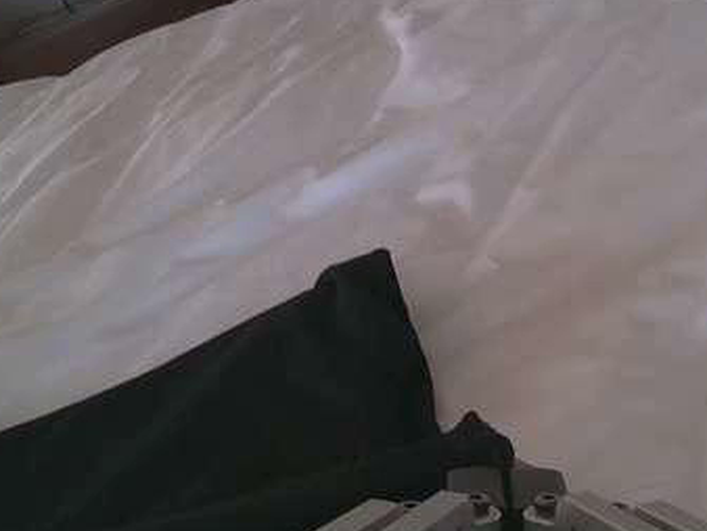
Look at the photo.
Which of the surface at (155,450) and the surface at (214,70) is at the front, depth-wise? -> The surface at (155,450).
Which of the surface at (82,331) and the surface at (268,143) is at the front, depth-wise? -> The surface at (82,331).
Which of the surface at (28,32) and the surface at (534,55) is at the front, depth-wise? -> The surface at (534,55).
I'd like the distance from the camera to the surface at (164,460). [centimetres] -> Approximately 34.0 cm.
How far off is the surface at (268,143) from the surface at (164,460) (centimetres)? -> Approximately 37.4 cm.
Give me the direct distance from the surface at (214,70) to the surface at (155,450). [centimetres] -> Approximately 76.9 cm.
